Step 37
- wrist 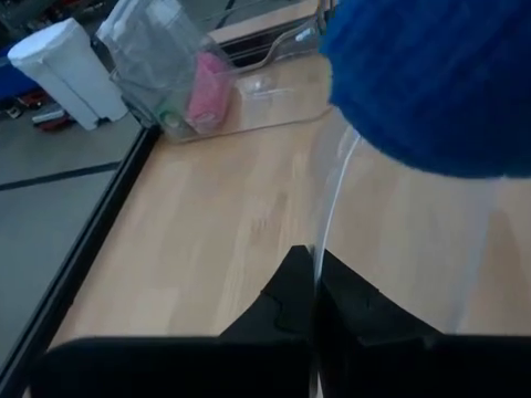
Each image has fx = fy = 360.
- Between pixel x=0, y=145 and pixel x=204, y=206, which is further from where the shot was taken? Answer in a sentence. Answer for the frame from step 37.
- Of the pair pixel x=204, y=206 and pixel x=0, y=145, the one farther out is pixel x=0, y=145.
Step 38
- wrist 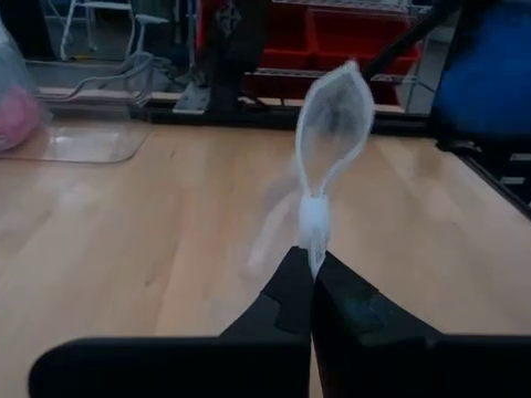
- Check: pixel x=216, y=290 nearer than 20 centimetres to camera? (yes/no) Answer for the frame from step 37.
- no
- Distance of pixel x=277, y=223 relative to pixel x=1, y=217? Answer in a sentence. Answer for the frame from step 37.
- The actual distance between pixel x=1, y=217 and pixel x=277, y=223 is close to 249.3 centimetres.
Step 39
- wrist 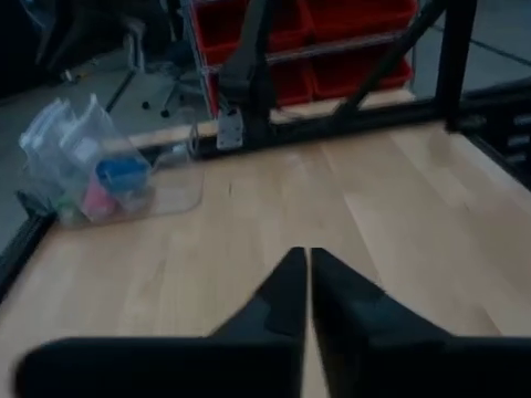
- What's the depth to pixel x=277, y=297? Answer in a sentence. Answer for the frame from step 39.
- The depth of pixel x=277, y=297 is 7.1 centimetres.
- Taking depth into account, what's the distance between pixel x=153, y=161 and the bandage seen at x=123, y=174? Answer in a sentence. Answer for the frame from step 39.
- The Euclidean distance from pixel x=153, y=161 to the bandage seen at x=123, y=174 measures 14.4 centimetres.
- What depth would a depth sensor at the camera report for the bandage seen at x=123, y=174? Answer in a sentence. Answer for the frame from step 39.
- Relative to the camera, the bandage seen at x=123, y=174 sits at a depth of 54.6 centimetres.
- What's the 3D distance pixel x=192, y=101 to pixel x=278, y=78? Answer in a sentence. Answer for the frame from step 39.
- From pixel x=192, y=101 to pixel x=278, y=78 it is 132.3 centimetres.
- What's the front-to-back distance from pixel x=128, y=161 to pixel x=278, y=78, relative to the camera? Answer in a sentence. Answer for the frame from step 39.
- Seen from the camera, pixel x=278, y=78 lies further off than pixel x=128, y=161 by about 137.8 centimetres.
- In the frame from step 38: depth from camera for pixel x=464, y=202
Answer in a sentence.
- The distance from the camera to pixel x=464, y=202 is 41.4 centimetres.
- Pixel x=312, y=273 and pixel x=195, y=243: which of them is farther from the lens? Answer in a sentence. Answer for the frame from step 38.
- Depth comparison of pixel x=312, y=273 and pixel x=195, y=243: the farther is pixel x=195, y=243.
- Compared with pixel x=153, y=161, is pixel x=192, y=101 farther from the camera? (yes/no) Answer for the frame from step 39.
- yes
